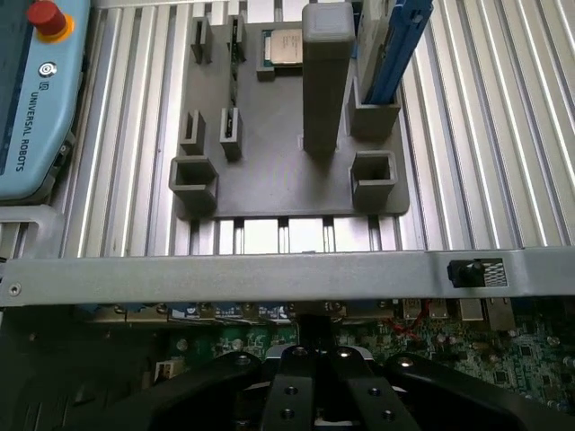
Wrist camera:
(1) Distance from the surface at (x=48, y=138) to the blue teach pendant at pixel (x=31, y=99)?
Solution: 0.051 meters
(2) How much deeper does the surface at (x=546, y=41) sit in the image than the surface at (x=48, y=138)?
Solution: 0.050 meters
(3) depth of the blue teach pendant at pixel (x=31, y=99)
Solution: 0.331 meters
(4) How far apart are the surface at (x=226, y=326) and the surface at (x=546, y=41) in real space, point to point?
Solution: 0.426 meters
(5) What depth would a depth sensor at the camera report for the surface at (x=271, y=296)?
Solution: 0.123 meters
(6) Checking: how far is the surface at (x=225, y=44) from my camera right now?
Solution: 0.365 meters
